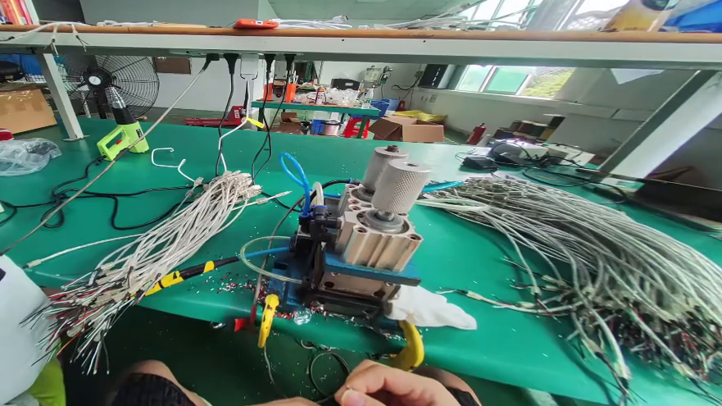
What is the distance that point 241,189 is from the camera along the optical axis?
56.4 cm

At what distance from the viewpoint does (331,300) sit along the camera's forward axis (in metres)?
0.322

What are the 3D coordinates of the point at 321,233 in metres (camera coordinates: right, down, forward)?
(-0.038, 0.040, 0.261)

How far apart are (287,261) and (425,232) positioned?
33.0 cm

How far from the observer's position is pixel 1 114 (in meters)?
0.556

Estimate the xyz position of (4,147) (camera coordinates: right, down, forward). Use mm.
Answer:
(-1045, -211, 419)

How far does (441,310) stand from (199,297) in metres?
0.292

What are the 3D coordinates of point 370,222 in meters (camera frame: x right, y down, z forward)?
(0.005, 0.022, 0.248)

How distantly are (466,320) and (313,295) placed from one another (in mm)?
179

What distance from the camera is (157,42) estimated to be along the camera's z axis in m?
0.353

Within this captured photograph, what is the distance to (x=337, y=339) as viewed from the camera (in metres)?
0.348

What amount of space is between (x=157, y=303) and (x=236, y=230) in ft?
0.686

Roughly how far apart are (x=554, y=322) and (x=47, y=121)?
1978 mm

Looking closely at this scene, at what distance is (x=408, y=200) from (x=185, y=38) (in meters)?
0.574

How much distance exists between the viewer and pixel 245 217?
1.676 ft

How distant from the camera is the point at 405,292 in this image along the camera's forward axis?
0.329 metres

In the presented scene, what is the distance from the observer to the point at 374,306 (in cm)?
33.0

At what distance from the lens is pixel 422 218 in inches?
27.06
